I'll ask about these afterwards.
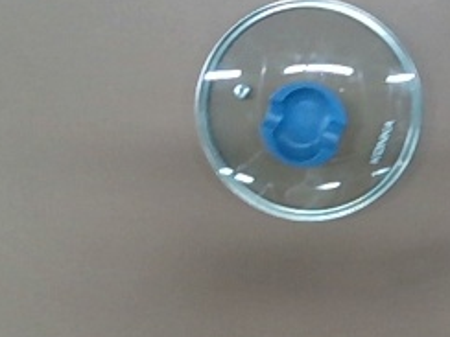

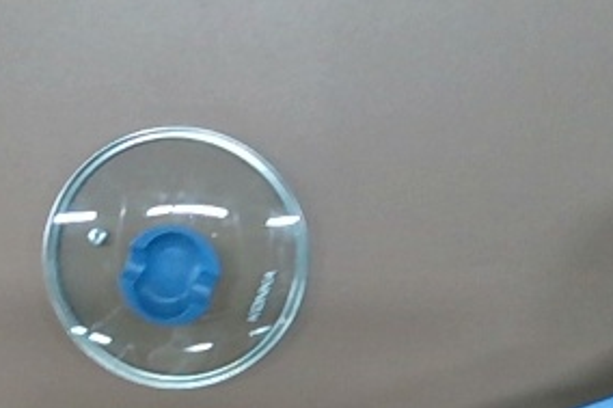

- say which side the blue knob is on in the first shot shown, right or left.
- right
